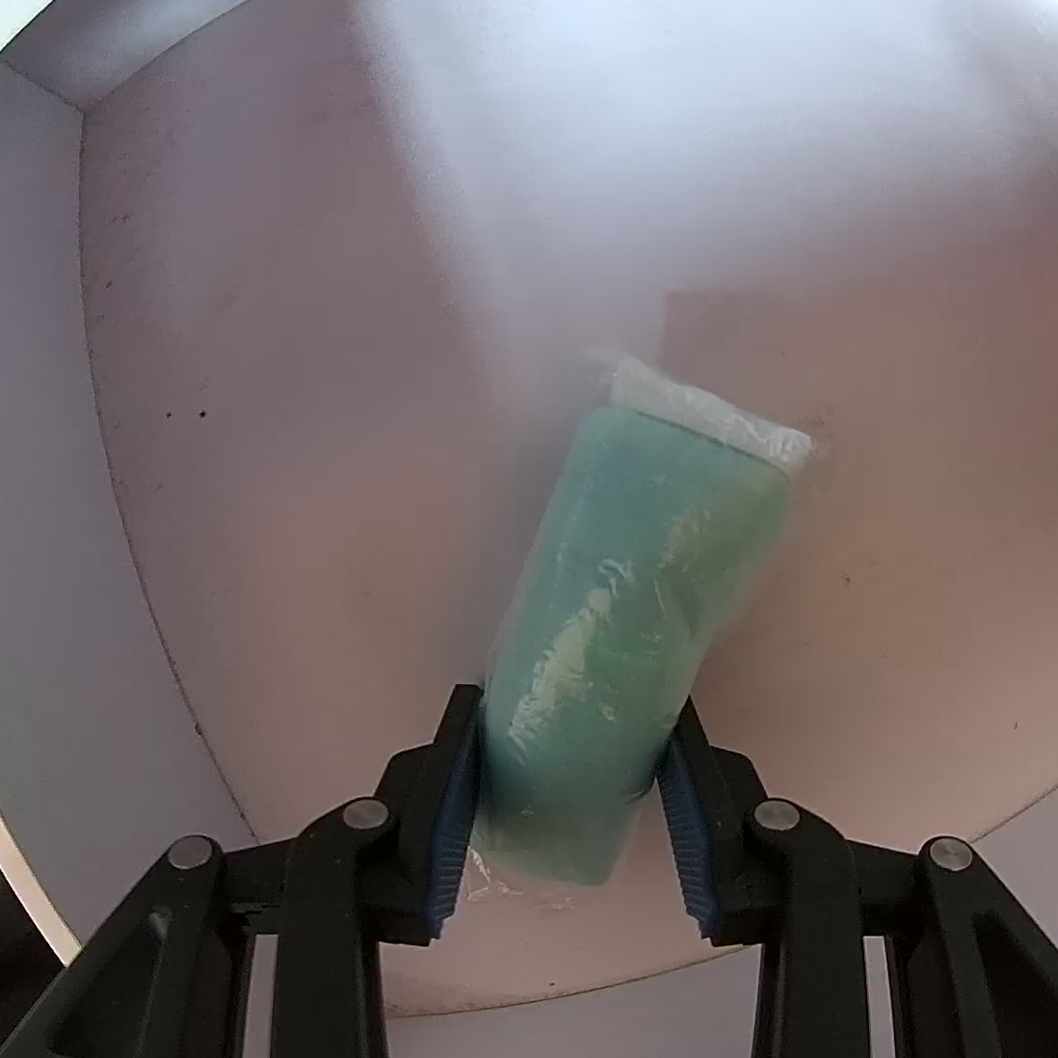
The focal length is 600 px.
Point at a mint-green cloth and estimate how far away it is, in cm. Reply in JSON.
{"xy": [659, 523], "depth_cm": 9.6}
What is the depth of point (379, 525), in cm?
13.2
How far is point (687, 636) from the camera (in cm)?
9.9
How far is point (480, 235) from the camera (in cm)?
12.4
